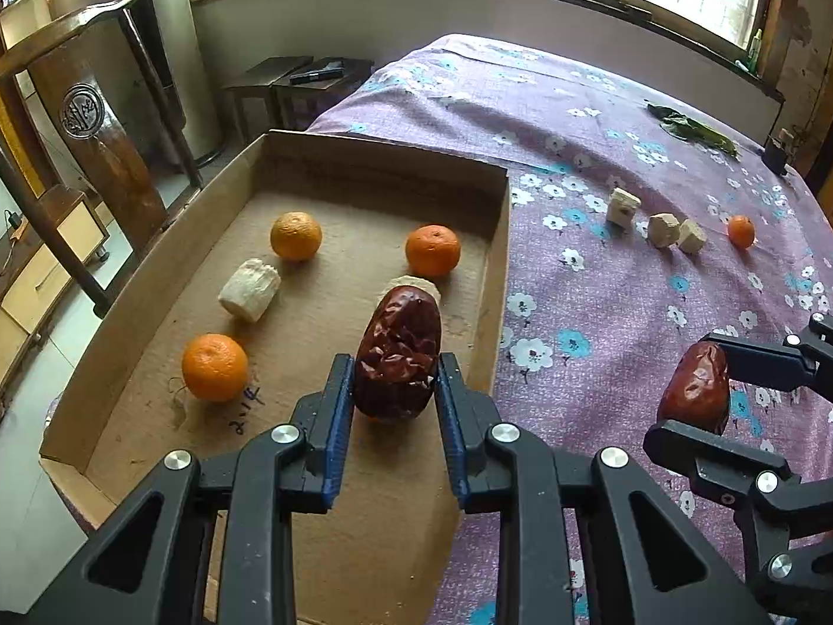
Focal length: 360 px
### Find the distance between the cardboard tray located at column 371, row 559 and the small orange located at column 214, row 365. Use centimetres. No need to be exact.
12

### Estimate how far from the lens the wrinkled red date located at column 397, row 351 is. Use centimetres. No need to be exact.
11

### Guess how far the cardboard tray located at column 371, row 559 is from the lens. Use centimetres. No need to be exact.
12

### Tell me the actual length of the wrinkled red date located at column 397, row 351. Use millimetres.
43

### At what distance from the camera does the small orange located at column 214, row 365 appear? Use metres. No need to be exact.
0.15

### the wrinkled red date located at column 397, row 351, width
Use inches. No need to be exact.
1

